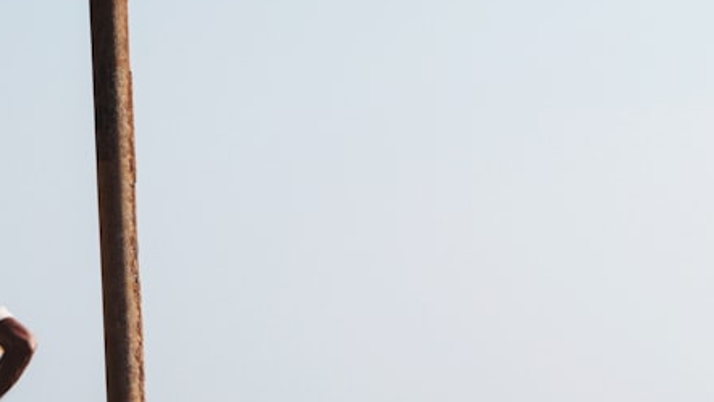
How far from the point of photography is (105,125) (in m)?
4.25

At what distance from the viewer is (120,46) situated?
4274 millimetres

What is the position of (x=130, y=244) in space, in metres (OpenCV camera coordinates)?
(-0.52, 0.10, 4.24)

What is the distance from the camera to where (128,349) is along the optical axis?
4190 mm

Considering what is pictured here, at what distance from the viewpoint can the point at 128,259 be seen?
424 cm

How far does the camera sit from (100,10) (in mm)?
4282

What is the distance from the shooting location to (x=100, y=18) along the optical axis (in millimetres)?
4278

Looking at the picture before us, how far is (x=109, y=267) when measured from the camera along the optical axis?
13.9ft

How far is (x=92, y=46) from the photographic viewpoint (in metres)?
4.30

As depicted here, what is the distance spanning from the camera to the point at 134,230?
4.26 meters

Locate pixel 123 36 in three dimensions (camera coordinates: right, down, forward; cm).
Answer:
(-54, -38, 428)
